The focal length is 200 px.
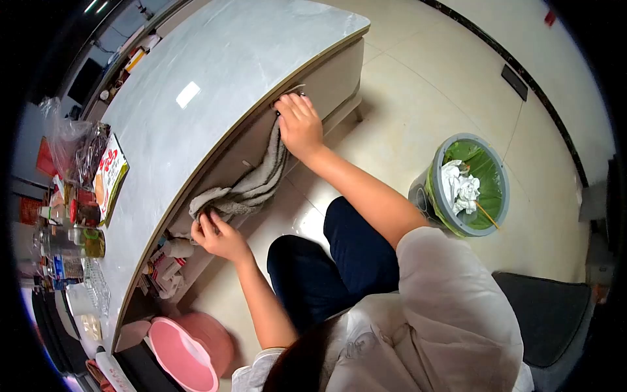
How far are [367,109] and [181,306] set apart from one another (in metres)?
1.152

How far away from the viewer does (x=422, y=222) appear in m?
0.282

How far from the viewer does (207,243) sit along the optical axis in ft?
0.996

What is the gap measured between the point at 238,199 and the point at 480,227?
23.26 inches

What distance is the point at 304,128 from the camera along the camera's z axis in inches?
12.10

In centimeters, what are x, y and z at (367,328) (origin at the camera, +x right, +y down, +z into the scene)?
(6.6, 15.9, 21.5)

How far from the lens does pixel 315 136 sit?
1.071ft

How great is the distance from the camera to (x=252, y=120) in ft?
0.995

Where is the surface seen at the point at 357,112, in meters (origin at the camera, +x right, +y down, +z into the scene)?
(0.167, -0.364, 0.724)

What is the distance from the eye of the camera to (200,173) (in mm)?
290

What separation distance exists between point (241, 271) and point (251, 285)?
3.1 centimetres

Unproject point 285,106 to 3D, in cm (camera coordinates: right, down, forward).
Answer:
(-4.9, -15.8, 29.4)

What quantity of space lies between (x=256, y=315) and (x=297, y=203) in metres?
0.444

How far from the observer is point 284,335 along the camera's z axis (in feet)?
1.018

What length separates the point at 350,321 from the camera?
0.852ft

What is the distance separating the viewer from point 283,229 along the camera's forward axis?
0.681 m
